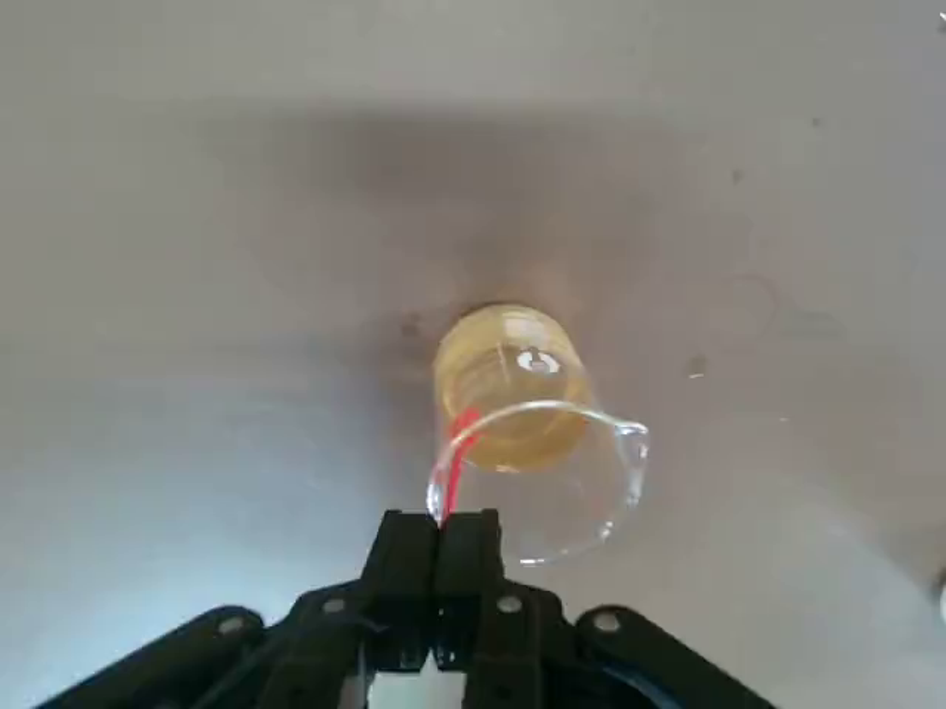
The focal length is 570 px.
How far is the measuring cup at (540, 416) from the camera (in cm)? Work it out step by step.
True span ≈ 11.0 cm
Edge pixels: (534, 565), (545, 314)
Apparent span = √((545 - 534)² + (565 - 314)²) = 251 px
Distance = focal length · true span / apparent span = 570 · 11.0 / 251 = 25.0 cm
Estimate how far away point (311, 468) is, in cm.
31.3
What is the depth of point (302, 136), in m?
0.231
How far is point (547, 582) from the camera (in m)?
0.371
